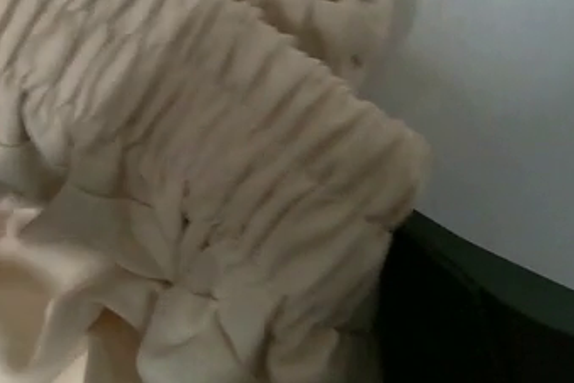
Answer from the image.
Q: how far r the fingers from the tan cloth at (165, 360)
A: 42 mm
